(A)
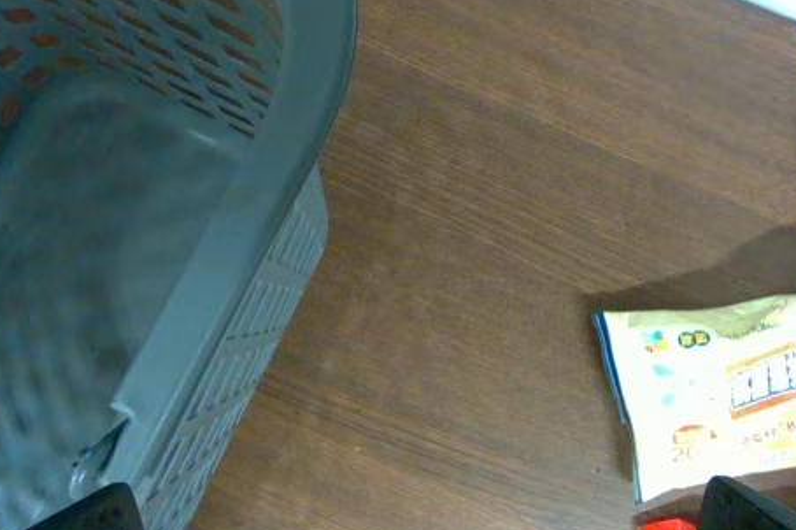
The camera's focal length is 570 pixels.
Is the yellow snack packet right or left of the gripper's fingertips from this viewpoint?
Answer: Right.
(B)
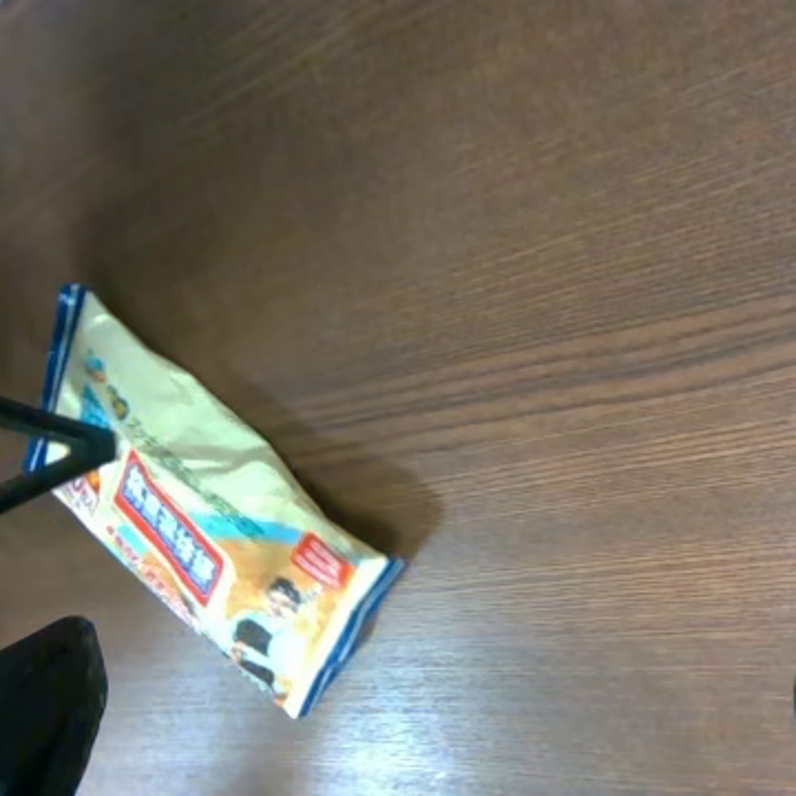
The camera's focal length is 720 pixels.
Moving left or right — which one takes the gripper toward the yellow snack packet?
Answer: Left.
